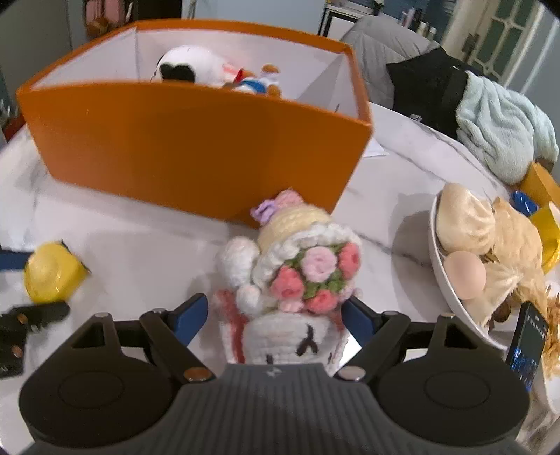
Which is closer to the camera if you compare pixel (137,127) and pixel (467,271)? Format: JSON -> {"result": "pixel (137,127)"}
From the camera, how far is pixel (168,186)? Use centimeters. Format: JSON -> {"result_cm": 19}
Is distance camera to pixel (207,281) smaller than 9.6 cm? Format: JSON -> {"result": false}
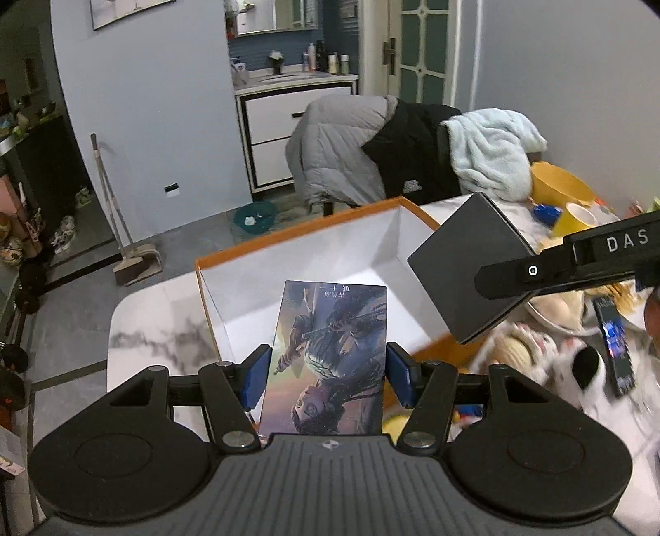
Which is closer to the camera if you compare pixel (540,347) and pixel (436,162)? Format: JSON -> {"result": "pixel (540,347)"}
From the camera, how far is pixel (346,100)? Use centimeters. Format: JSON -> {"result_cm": 83}
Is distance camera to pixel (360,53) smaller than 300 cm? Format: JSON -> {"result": true}
